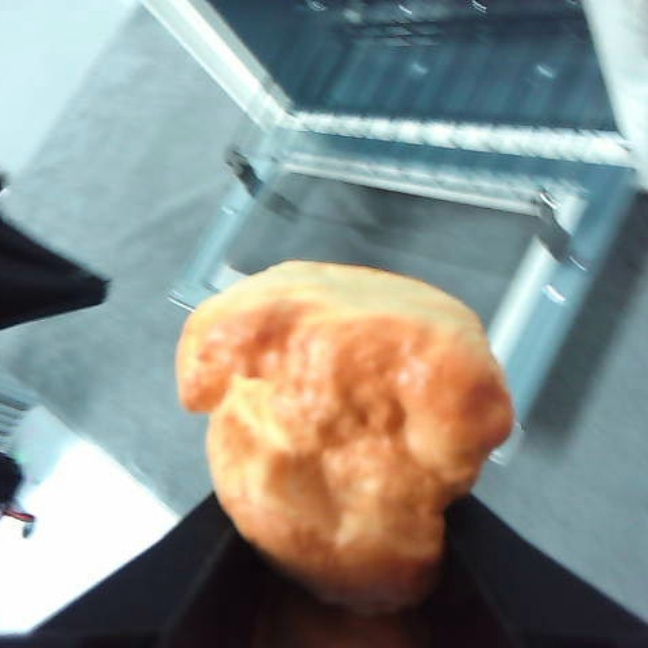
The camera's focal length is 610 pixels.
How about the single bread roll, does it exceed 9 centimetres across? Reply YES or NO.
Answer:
NO
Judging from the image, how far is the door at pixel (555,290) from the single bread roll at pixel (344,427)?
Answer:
26.3 centimetres
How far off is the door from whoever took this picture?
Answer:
31.6 centimetres
